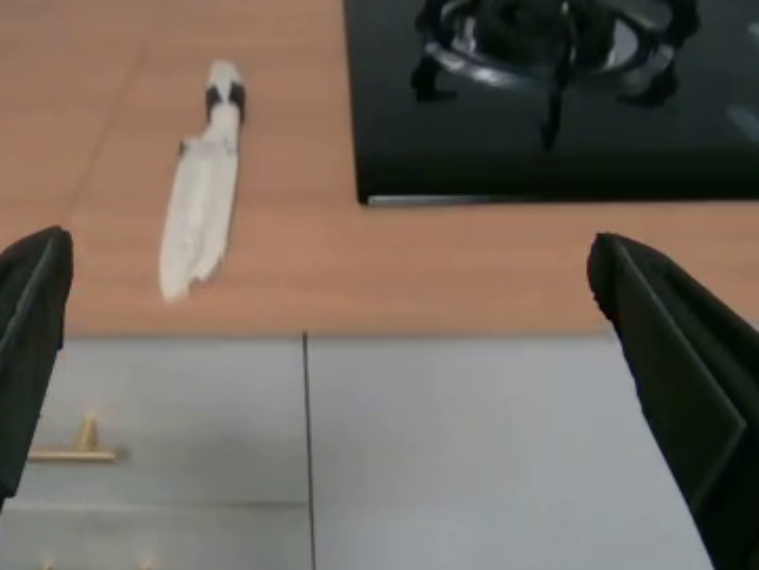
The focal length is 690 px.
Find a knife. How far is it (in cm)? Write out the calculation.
Location: (207, 160)
Edges: (176, 178), (234, 187)
Size in the image = sqrt((234 - 176)^2 + (187 - 178)^2) = 59 px
Actual size ≈ 3.6 cm
Distance = focal length * actual size / size in the image = 690 * 3.6 / 59 = 42.1 cm
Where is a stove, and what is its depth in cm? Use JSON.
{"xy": [593, 80], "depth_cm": 50.7}
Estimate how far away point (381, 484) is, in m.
0.452
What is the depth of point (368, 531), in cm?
50.3
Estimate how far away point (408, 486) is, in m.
0.453
